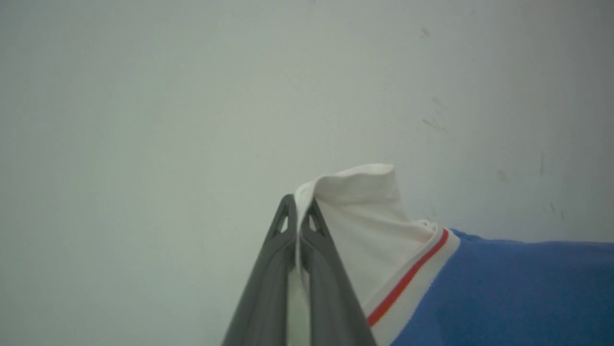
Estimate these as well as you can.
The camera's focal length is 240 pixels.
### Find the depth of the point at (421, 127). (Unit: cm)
Looks like 30 cm.

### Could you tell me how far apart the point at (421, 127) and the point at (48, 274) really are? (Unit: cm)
Somewhere around 41 cm.

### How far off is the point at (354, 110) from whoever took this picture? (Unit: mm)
Somewhere near 285 mm.

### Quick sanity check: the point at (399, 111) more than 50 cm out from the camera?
No.

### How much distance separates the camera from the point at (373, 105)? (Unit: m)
About 0.29 m from the camera.

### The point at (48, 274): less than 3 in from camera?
No.

